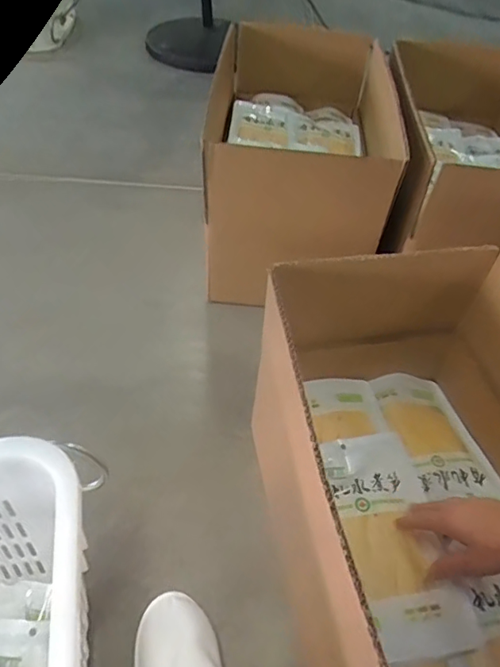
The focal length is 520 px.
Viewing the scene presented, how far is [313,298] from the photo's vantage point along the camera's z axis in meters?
0.69

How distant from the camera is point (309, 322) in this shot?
734 mm

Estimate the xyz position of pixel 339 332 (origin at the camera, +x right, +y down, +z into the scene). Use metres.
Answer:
(0.130, -0.002, 0.755)

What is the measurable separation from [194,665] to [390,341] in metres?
0.48

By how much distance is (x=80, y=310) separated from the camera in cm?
103.0

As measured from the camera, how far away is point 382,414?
2.454ft

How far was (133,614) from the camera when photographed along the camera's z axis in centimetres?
67.1

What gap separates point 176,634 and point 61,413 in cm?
40.0

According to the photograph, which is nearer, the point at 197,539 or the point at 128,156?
the point at 197,539

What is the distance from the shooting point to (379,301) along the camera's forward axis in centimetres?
70.3

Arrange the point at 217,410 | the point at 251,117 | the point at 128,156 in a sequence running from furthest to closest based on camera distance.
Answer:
the point at 128,156, the point at 251,117, the point at 217,410

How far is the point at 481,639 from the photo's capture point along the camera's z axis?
54.2 centimetres

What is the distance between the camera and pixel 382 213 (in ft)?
2.86

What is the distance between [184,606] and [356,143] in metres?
0.93

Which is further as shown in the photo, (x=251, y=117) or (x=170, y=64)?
(x=170, y=64)

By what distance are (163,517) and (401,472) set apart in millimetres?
341

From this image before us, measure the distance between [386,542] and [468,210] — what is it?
2.437 ft

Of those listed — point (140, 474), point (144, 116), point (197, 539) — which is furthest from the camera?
point (144, 116)

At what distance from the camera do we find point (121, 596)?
683 mm

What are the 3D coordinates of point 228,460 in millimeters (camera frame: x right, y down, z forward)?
(-33, 198, 814)

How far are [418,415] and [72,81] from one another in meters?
1.59

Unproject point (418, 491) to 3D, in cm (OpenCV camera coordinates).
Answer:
(20.9, 19.6, 64.3)

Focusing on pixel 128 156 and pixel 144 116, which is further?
pixel 144 116
